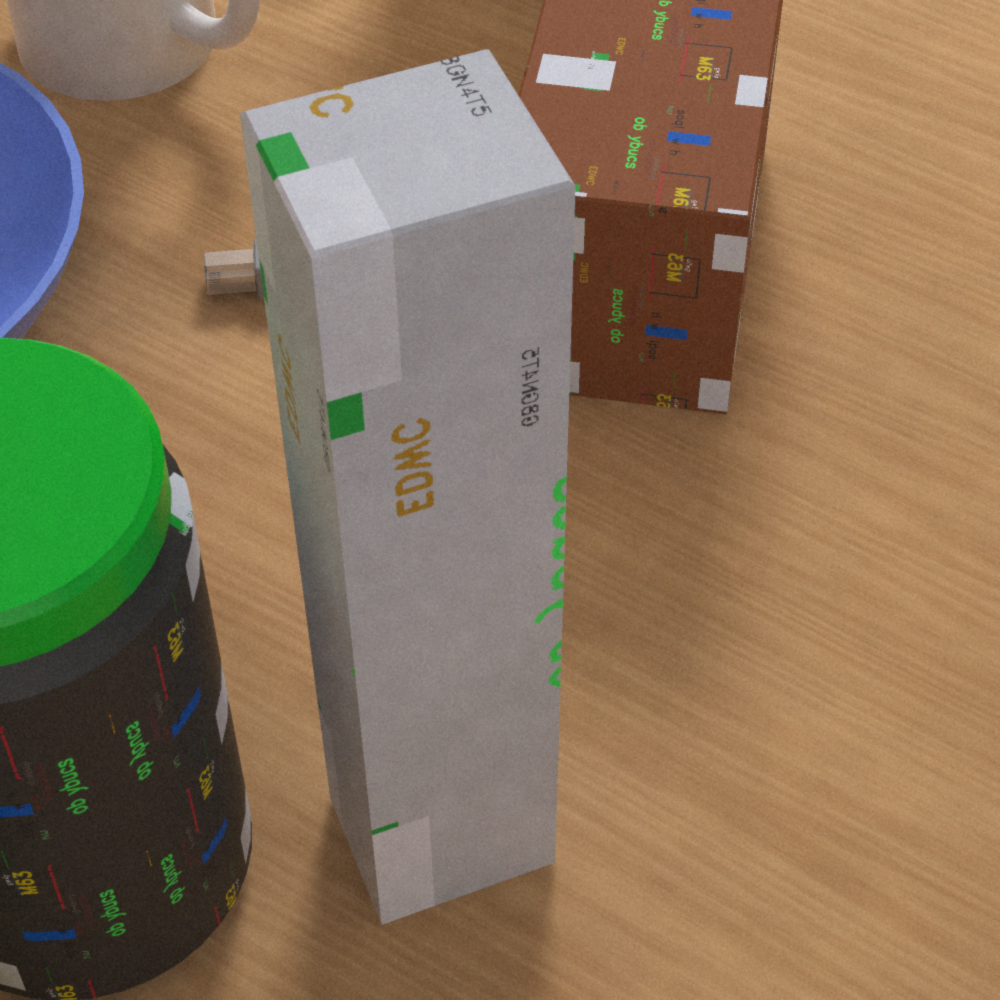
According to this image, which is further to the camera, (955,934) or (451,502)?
(955,934)

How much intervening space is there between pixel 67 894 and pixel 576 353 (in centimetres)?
22.4

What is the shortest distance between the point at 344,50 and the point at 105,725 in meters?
0.360

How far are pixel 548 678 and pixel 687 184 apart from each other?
0.164 meters

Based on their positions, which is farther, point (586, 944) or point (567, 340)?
point (586, 944)

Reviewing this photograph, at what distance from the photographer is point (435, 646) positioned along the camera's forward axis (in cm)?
40.9

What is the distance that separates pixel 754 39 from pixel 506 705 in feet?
0.768

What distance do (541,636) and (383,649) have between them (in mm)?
36

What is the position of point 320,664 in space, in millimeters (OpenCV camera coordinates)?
(-39, 36, 450)

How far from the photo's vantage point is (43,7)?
0.655 meters

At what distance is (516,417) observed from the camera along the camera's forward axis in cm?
36.6

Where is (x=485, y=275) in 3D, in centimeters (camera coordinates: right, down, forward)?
(-0.2, -3.7, 33.6)

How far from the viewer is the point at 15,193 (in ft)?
2.035

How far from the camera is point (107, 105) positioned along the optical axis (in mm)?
678

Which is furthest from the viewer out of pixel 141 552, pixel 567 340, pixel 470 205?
pixel 141 552

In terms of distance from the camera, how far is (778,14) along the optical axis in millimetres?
584

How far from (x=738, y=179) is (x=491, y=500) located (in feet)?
0.624

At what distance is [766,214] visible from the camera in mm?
642

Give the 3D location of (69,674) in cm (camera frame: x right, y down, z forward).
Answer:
(-8.0, 3.2, 37.9)

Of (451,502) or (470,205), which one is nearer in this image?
(470,205)

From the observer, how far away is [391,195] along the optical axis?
12.85 inches

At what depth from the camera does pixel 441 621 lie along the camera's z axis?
40.3cm

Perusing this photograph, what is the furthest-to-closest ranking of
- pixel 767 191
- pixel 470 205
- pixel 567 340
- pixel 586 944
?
1. pixel 767 191
2. pixel 586 944
3. pixel 567 340
4. pixel 470 205
